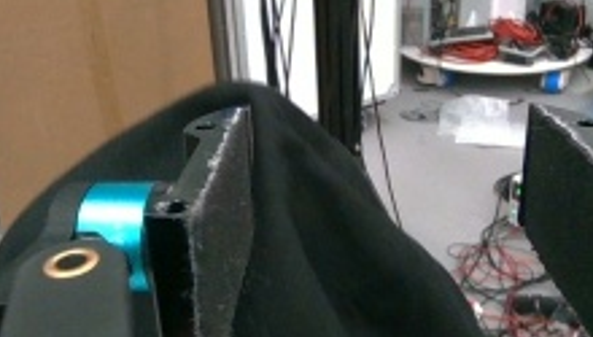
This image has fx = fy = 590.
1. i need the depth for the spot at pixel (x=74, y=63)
175.1cm
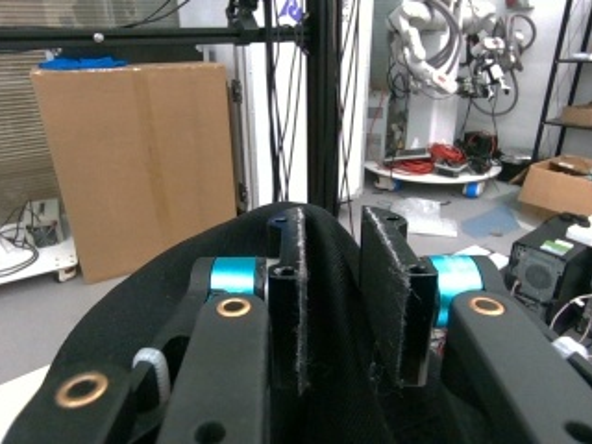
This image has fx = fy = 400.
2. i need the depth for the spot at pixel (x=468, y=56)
269.3cm
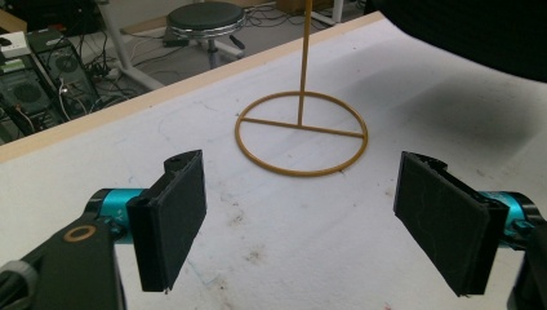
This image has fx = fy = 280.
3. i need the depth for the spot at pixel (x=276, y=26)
233.1cm
